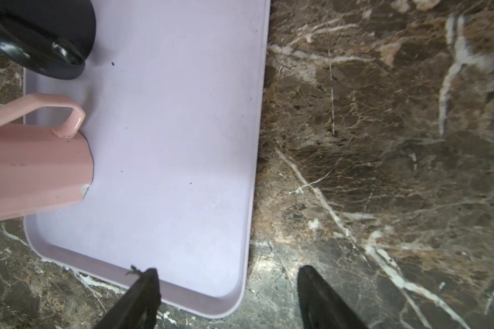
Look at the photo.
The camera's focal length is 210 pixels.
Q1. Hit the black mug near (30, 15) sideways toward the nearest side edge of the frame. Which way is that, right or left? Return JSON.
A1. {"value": "left"}

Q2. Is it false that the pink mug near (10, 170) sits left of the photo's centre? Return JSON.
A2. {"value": "no"}

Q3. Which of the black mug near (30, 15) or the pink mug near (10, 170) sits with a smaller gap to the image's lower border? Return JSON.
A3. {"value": "the pink mug"}

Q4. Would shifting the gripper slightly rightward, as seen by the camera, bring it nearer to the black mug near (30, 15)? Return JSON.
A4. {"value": "no"}

